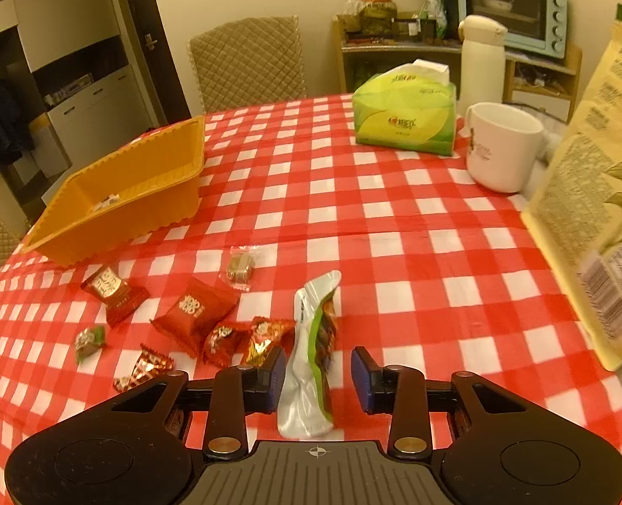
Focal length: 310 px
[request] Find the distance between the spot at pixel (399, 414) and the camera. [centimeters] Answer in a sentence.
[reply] Looking through the camera, the spot at pixel (399, 414) is about 6.5 centimeters away.
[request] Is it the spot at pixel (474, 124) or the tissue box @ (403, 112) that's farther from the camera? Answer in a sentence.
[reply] For the spot at pixel (474, 124) versus the tissue box @ (403, 112), the deeper object is the tissue box @ (403, 112).
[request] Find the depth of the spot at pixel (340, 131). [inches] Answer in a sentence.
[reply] The spot at pixel (340, 131) has a depth from the camera of 18.0 inches.
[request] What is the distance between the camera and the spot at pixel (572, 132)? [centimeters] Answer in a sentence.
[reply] The distance between the lens and the spot at pixel (572, 132) is 19.8 centimeters.
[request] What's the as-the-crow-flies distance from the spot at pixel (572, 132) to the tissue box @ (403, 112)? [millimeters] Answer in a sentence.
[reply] The Euclidean distance from the spot at pixel (572, 132) to the tissue box @ (403, 112) measures 204 millimeters.
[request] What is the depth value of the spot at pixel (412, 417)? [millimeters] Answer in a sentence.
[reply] In camera coordinates, the spot at pixel (412, 417) has a depth of 63 millimeters.
